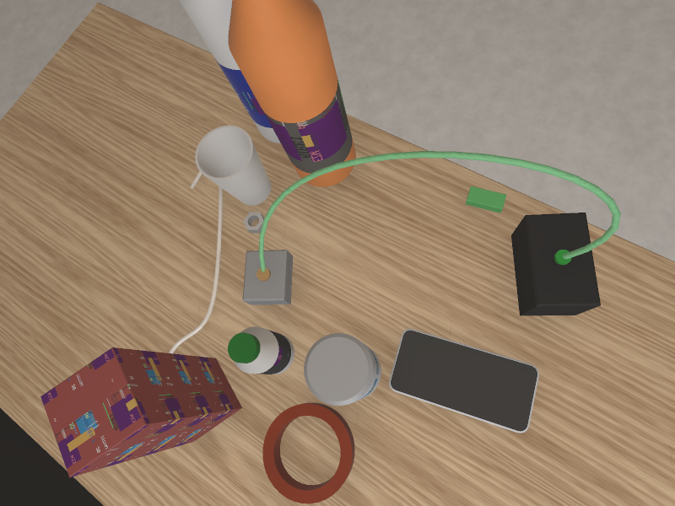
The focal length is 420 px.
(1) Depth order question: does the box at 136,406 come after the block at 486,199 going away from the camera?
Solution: no
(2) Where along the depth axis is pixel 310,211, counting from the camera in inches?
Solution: 22.8 inches
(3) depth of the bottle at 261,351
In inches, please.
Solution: 17.3 inches
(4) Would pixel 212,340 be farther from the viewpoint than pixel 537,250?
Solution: yes
